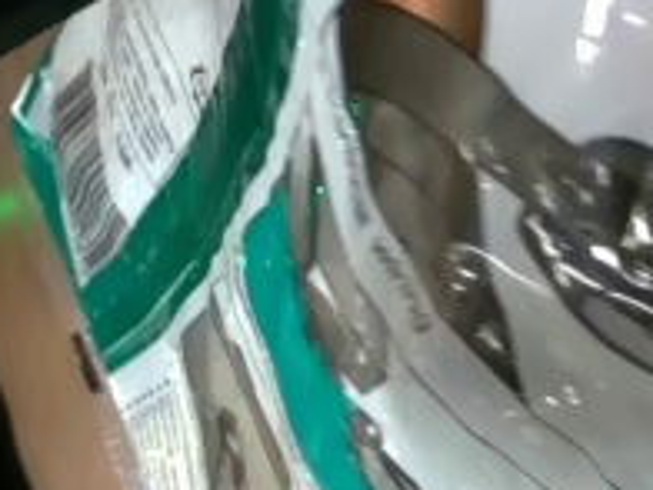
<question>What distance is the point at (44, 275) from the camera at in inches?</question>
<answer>12 inches, roughly.</answer>
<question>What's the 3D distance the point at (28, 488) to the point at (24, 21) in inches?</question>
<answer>Around 10 inches, point to point.</answer>
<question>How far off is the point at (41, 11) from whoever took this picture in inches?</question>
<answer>Estimated at 6 inches.</answer>
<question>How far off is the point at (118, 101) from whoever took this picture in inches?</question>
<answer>That's 7 inches.</answer>
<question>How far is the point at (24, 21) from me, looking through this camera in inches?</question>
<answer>It's about 6 inches away.</answer>
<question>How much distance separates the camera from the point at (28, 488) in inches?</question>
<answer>Approximately 14 inches.</answer>
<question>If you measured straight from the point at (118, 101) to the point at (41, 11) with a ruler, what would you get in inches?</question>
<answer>Around 1 inch, point to point.</answer>
